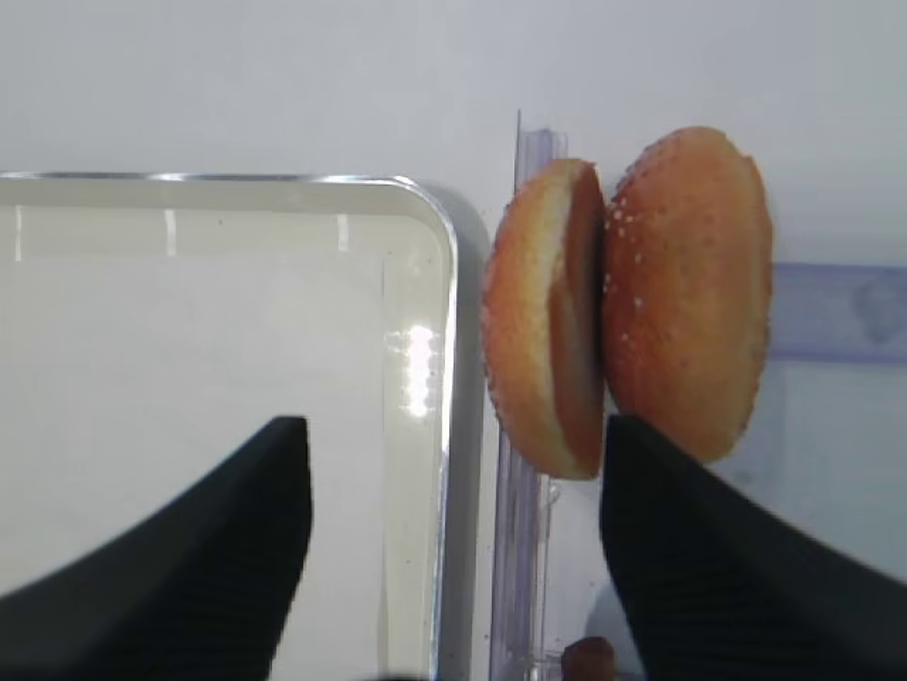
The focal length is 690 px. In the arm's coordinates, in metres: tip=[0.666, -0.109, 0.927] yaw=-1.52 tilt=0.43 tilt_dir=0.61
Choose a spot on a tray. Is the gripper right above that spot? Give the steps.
Tray: at (425, 424)
Spot straight below the gripper: (504, 416)
Error right in the image ~ -0.044 m
Error up in the image ~ -0.018 m
Image right, in the arm's axes = (cos(yaw), sin(yaw)) = (cos(-1.52), sin(-1.52)) = (0.051, -0.999)
Image up, in the arm's axes = (-sin(yaw), cos(yaw)) = (0.999, 0.051)
Move = error right * image right + error up * image up = -0.044 * (0.051, -0.999) + (-0.018) * (0.999, 0.051) = (-0.020, 0.043) m
Goal = tip + move = (0.666, -0.109) + (-0.020, 0.043) = (0.646, -0.066) m
Distance to move = sqrt((-0.020)**2 + 0.043**2) = 0.047 m
Lined up (within 0.02 m)? 0.047 >= 0.02, so no
